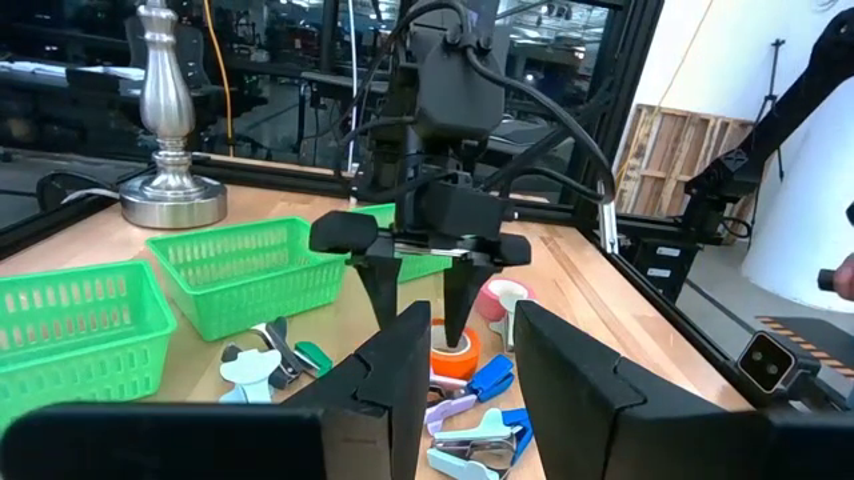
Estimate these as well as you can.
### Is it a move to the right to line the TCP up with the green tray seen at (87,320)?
no

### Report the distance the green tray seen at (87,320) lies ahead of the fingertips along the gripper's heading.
7.8 in

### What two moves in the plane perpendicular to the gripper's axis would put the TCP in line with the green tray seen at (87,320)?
left by 11.1 in, then down by 4.6 in

